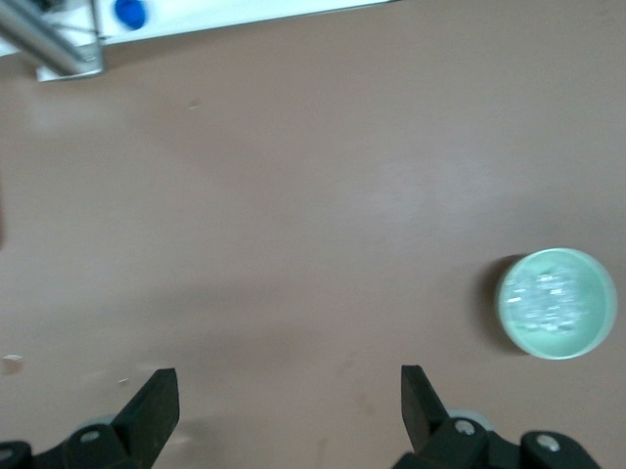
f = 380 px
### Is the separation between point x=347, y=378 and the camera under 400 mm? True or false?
False.

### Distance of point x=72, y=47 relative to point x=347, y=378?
555 mm.

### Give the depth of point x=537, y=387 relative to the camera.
504 mm.

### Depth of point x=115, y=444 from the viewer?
100 mm.

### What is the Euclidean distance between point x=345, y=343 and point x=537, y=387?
265 mm.

